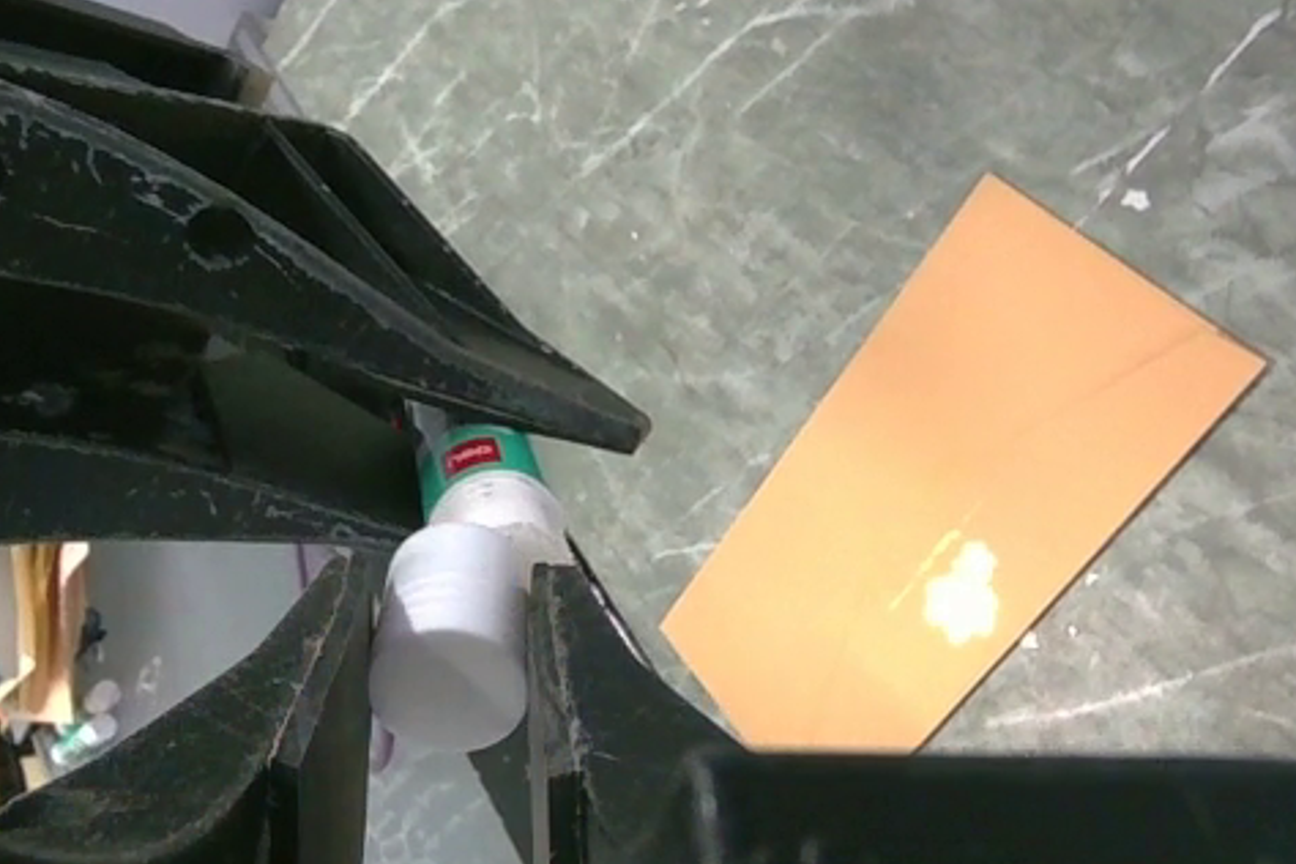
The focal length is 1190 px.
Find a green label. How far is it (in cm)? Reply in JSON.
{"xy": [468, 452], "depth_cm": 17.6}
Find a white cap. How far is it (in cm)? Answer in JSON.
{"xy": [444, 671], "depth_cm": 13.6}
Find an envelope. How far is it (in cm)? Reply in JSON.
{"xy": [1040, 384], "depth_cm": 38.5}
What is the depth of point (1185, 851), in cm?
3.2
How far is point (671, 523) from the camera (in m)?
0.50
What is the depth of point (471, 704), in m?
0.14
